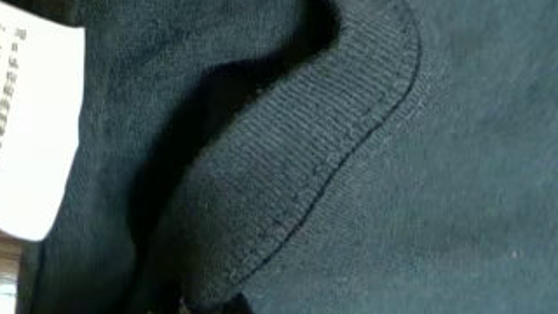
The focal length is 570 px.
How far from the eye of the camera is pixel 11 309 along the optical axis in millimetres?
102

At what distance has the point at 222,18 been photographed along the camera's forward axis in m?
0.103

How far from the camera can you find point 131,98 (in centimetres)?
9.9

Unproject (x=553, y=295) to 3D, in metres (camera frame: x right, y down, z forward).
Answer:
(0.068, 0.034, 0.156)

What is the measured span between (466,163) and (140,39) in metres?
0.077

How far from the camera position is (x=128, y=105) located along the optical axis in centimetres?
9.9

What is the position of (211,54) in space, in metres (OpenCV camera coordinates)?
(-0.013, -0.019, 0.104)

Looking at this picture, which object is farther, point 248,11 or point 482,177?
point 482,177

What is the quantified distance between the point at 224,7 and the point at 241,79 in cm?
1.4

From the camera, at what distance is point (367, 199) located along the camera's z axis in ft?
0.400

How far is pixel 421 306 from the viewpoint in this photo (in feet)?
0.456

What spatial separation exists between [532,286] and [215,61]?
10.0cm

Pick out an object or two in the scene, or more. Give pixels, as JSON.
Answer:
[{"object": "white tag", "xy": [0, 112]}]

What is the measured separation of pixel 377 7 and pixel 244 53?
2.8 cm

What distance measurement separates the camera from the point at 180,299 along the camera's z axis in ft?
0.286

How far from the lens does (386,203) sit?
125 mm

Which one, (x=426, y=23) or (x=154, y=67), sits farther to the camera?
(x=426, y=23)

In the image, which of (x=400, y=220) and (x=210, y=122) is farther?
(x=400, y=220)
